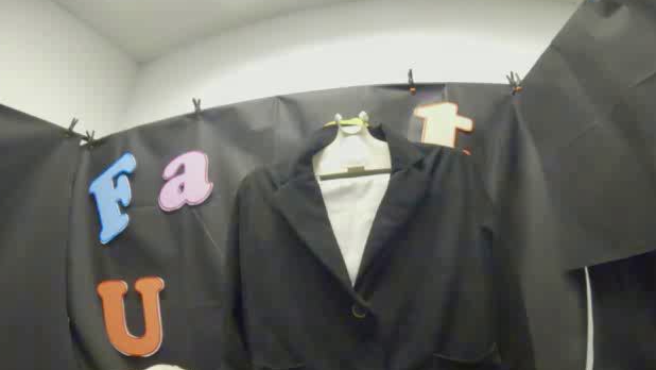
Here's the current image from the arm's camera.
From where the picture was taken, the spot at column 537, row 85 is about 89.8cm away.
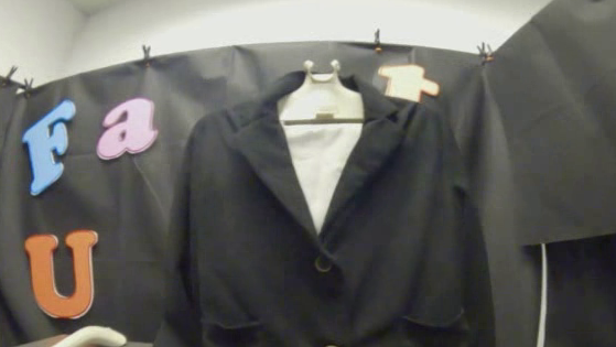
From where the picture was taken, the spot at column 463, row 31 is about 128.5cm away.
